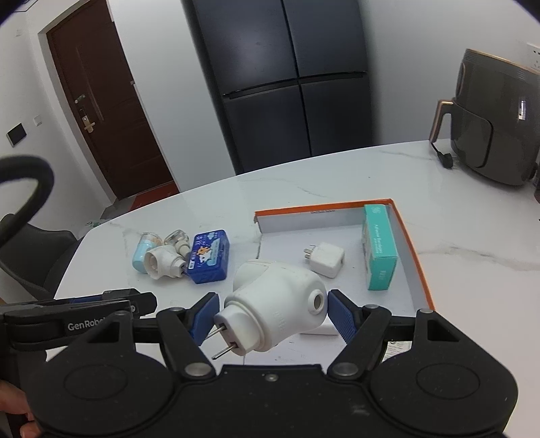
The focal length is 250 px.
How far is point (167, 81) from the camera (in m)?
0.960
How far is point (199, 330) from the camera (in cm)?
10.0
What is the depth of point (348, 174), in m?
0.519
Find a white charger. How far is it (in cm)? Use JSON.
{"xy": [325, 257], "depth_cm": 33.3}
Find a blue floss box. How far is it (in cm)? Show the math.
Pixel: (209, 259)
Endpoints: (190, 254), (228, 258)
Span in pixels = √((228 - 190)² + (258 - 254)²) = 38 px
Actual span ≈ 6.2 cm
Depth = focal length × actual span / span in pixels = 250 × 6.2 / 38 = 40.8 cm
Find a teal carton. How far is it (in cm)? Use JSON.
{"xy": [377, 238], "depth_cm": 28.5}
